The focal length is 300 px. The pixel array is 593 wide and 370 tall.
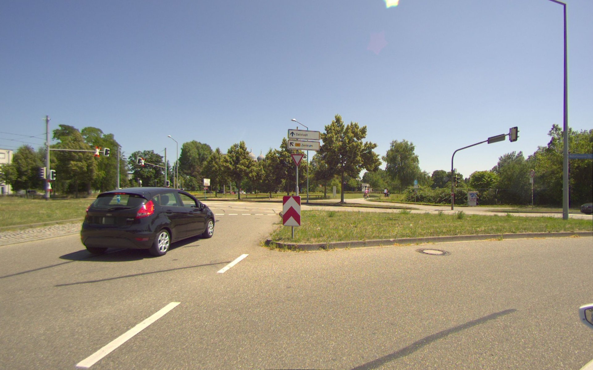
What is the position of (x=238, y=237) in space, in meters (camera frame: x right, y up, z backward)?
(-1.75, -1.39, -8.77)

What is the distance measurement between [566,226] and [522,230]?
6.76ft

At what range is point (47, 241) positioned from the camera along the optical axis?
24.6 feet

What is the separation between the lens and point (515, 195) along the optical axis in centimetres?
3363

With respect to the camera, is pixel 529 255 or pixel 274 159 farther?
pixel 274 159

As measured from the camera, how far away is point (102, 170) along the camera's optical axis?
58571 millimetres

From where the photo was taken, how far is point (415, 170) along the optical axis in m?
61.9

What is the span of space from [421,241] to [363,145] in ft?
94.2

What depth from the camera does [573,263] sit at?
20.3ft

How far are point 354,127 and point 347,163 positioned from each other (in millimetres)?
4130

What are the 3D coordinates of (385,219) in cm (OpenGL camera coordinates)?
(339, -121, -1193)

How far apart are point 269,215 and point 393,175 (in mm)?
52161

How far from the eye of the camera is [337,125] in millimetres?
36576

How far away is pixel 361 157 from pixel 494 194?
51.0ft

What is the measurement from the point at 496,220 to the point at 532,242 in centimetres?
329

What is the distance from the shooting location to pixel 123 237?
18.3ft

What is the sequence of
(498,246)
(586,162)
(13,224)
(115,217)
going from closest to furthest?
(115,217) → (498,246) → (13,224) → (586,162)

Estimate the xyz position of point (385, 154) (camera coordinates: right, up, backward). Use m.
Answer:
(17.82, 6.51, -62.49)

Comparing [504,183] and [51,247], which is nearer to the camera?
[51,247]

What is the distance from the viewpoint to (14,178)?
5640cm

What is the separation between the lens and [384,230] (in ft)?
29.6

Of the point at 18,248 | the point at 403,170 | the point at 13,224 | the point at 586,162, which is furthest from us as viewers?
the point at 403,170

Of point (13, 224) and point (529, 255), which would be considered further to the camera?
point (13, 224)
